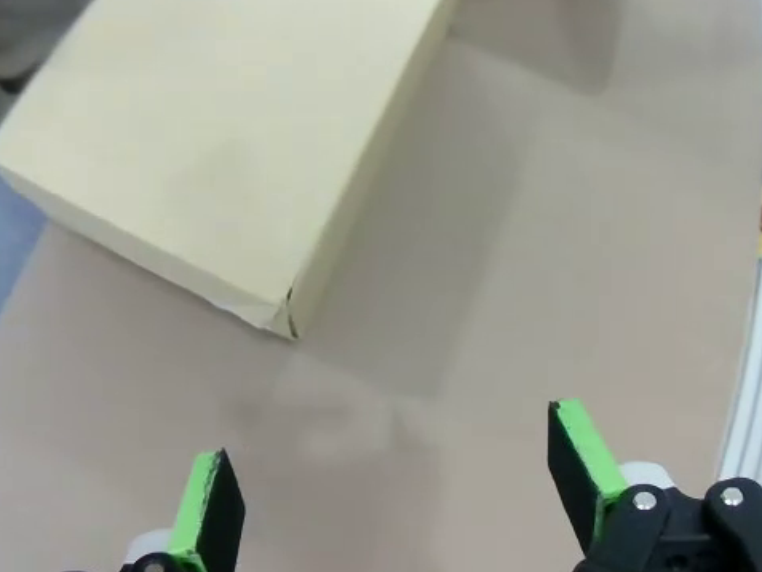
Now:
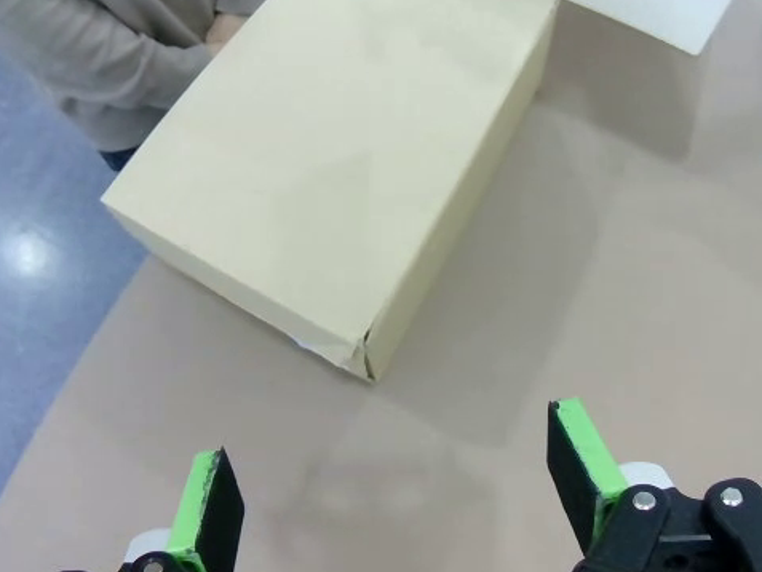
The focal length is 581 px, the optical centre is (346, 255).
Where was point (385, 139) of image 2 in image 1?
[296, 82]
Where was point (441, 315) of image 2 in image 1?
[362, 264]
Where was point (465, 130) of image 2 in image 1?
[381, 69]
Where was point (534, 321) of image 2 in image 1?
[458, 265]
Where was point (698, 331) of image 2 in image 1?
[627, 268]
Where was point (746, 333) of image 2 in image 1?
[676, 269]
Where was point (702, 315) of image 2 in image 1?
[630, 252]
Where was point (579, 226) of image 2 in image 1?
[499, 165]
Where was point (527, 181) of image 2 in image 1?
[444, 120]
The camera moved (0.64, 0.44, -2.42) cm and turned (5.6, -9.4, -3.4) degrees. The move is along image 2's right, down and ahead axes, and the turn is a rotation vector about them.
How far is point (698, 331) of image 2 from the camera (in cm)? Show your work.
Same point in image 1: (627, 268)
Lens distortion: too large to triangulate
Depth ≈ 42.8 cm
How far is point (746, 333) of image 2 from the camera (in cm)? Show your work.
Same point in image 1: (676, 269)
Lens distortion: too large to triangulate
Depth ≈ 42.1 cm
